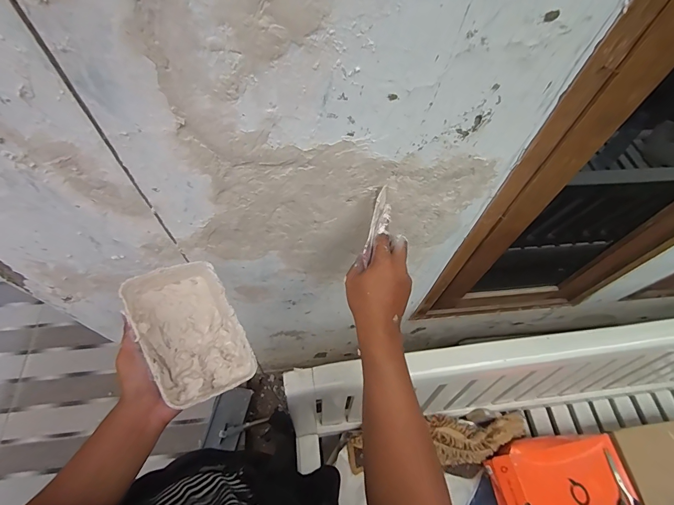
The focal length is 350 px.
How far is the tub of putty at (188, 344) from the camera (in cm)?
45.8
